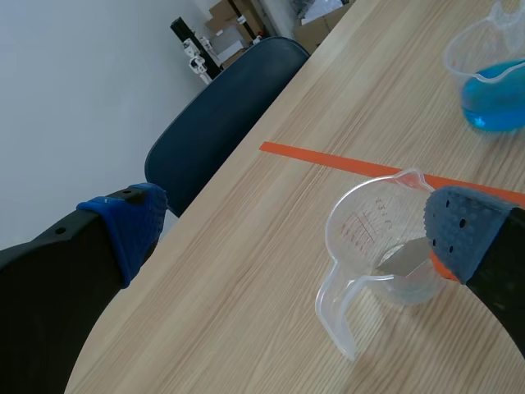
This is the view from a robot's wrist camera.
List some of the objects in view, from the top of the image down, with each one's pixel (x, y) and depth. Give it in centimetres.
cardboard box: [310, 35]; 211.7 cm
cardboard box: [223, 57]; 222.4 cm
measuring cup with blue liquid: [486, 61]; 34.9 cm
dark blue chair: [198, 141]; 65.7 cm
orange tape strip: [368, 169]; 40.3 cm
clear plastic measuring cup: [375, 218]; 30.2 cm

